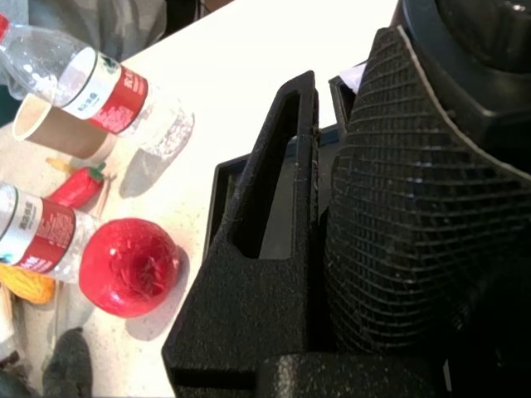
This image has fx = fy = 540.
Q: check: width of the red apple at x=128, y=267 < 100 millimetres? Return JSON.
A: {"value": true}
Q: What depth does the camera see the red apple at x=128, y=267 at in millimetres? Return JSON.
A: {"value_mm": 422}
